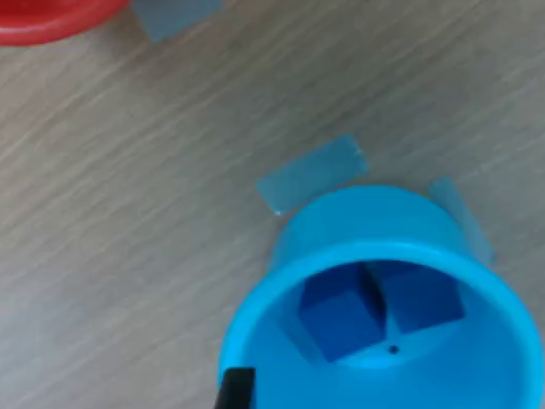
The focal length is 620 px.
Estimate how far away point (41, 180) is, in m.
0.257
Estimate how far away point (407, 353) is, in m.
0.268
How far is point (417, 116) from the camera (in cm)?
23.9
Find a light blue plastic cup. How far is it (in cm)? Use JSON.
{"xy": [479, 363], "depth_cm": 22.9}
